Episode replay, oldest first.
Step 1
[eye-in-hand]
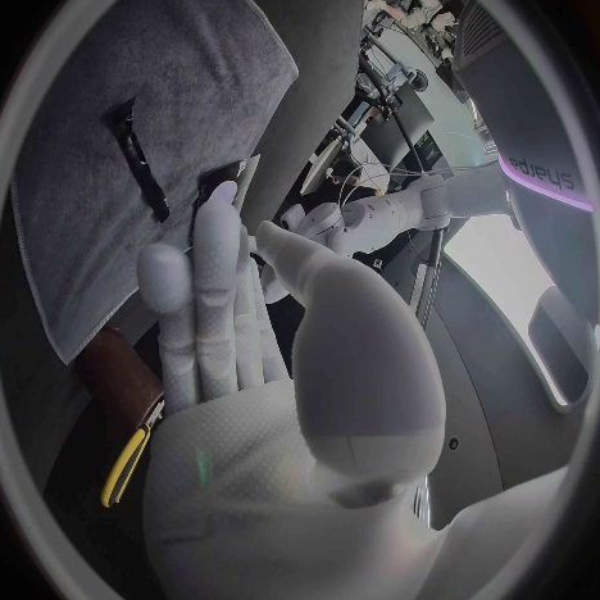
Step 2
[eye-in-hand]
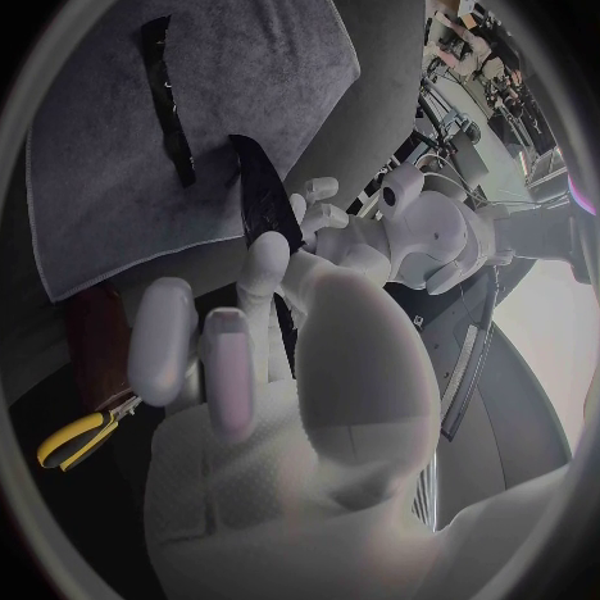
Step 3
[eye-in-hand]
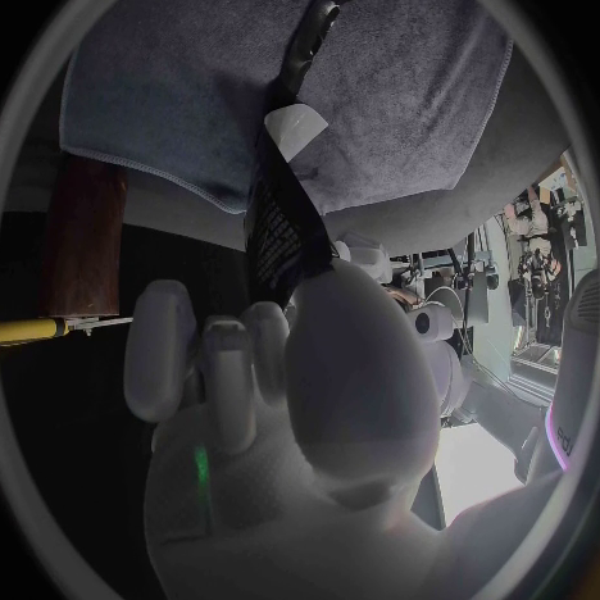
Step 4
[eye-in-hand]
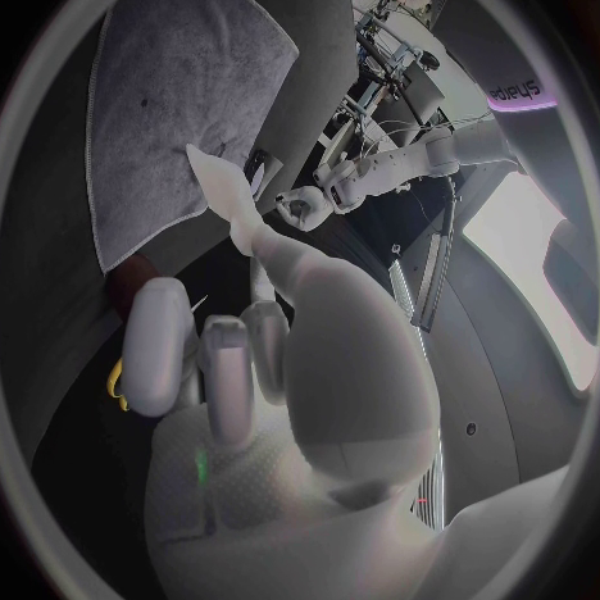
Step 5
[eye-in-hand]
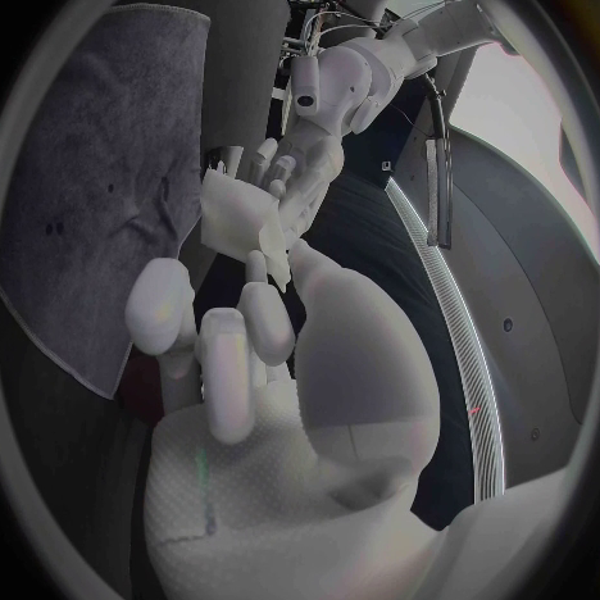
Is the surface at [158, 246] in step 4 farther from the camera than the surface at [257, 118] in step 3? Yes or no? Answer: yes
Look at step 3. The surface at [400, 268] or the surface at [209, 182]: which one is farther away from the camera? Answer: surface at [400, 268]
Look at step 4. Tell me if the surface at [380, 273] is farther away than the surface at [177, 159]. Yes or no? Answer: yes
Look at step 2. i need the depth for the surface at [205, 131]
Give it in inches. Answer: 5
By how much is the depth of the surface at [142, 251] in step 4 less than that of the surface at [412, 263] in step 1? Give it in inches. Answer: 75
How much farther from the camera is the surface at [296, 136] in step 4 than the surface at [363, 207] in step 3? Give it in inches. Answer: 8
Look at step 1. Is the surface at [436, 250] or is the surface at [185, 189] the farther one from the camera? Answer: surface at [436, 250]
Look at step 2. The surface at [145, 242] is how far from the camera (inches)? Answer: 6
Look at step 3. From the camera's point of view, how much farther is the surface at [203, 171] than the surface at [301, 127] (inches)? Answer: 1
